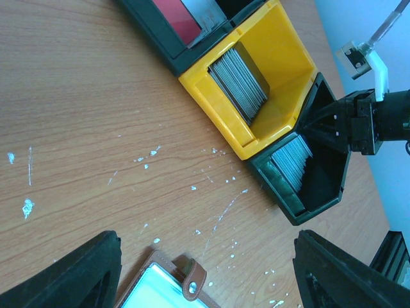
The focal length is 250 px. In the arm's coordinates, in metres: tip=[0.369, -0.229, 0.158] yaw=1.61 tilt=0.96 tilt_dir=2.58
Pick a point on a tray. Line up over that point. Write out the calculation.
Tray: pixel (211, 113)
Going straight down, the gripper lands at: (94, 239)
Offset right in the picture ~ 0.101 m
Offset up in the picture ~ 0.134 m
Picture right, in the arm's axes = (cos(yaw), sin(yaw)) = (cos(1.61), sin(1.61)) = (-0.039, 0.999)
Picture up, in the arm's axes = (-sin(yaw), cos(yaw)) = (-0.999, -0.039)
Move = offset right * picture right + offset up * picture up = 0.101 * (-0.039, 0.999) + 0.134 * (-0.999, -0.039) = (-0.138, 0.096) m
Target = tip + move = (0.369, -0.229) + (-0.138, 0.096) = (0.231, -0.133) m
Length of the move = sqrt((-0.138)**2 + 0.096**2) = 0.168 m
Lined up before the move (within 0.02 m)? 0.168 >= 0.02, so no
